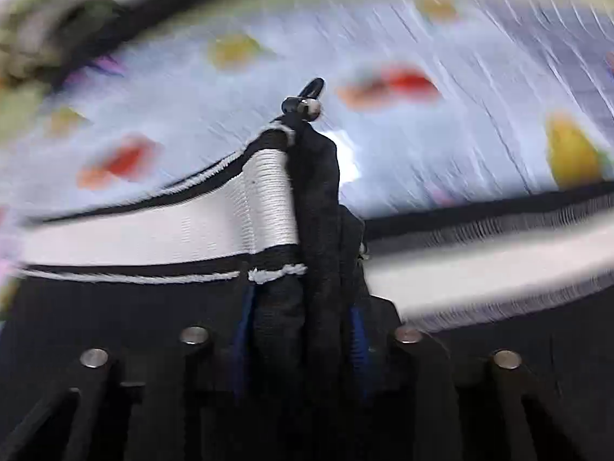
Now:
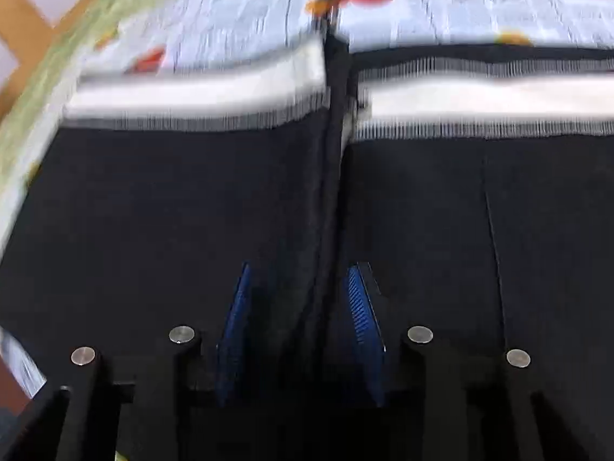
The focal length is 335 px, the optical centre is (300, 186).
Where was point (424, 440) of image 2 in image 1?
on the gripper
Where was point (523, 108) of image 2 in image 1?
hidden
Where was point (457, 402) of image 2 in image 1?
on the gripper
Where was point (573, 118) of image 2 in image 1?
hidden
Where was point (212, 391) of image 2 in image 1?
on the gripper
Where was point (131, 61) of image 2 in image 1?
out of view
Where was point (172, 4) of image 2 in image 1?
[18, 144]
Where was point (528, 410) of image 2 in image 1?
on the gripper
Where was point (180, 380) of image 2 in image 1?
on the gripper
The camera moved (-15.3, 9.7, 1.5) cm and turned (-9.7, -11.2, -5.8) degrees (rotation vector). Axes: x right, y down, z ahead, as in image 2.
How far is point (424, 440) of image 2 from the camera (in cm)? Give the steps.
In image 1: it moves with the camera, so can't triangulate
Depth by eye: about 4.5 cm
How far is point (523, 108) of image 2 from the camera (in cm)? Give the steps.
In image 1: hidden, so can't triangulate
Depth by eye: about 15.2 cm
